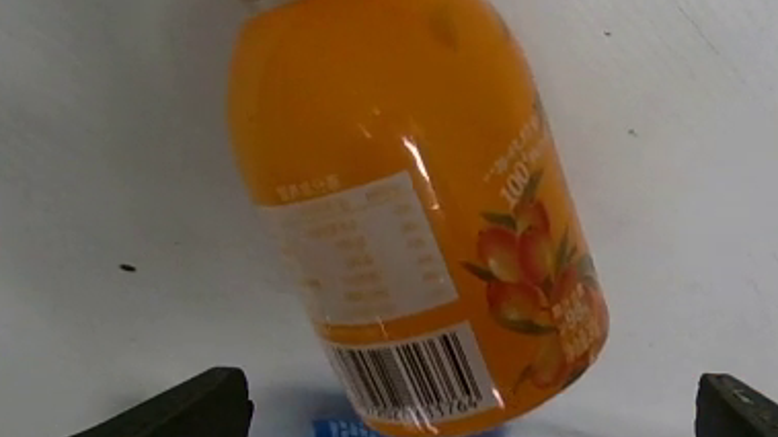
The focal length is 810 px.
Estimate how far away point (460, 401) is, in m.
0.16
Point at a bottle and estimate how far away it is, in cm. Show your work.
Location: (391, 132)
Endpoints: (245, 177), (526, 65)
Apparent size = √((526 - 245)² + (177 - 65)²) = 302 px
True size ≈ 5.7 cm
Depth = focal length × true size / apparent size = 810 × 5.7 / 302 = 15.3 cm
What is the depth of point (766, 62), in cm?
20.5
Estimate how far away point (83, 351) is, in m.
0.23
